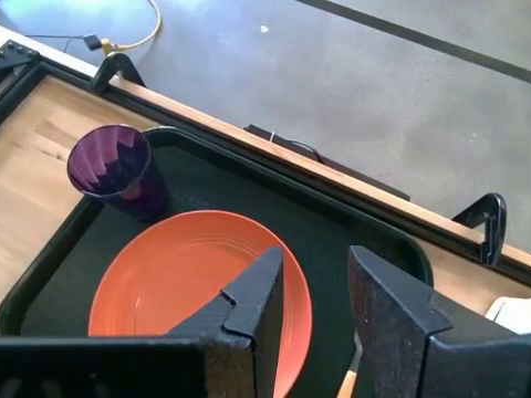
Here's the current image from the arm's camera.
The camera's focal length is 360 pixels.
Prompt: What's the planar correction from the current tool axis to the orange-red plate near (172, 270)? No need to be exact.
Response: 153 mm left; 184 mm down.

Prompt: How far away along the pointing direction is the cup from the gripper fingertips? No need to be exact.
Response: 326 mm.

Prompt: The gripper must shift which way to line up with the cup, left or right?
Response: Left.

